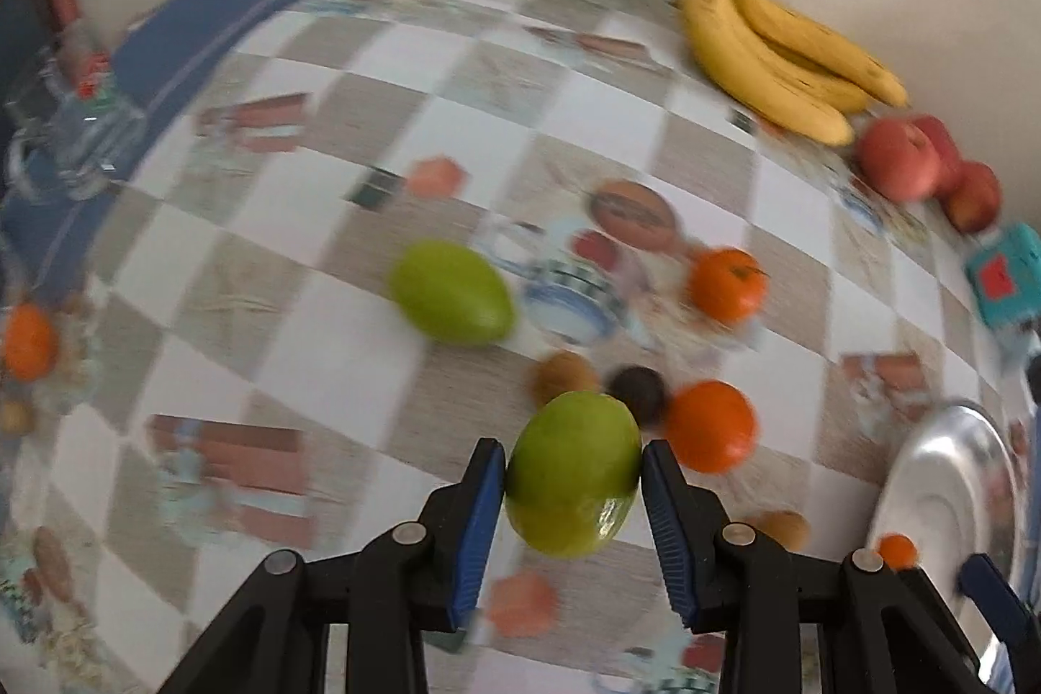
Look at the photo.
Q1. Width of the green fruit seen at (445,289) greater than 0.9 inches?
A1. Yes

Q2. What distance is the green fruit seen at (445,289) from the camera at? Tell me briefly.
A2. It's 6 inches away.

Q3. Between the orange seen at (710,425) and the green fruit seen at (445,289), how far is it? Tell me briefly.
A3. I'd say 4 inches.

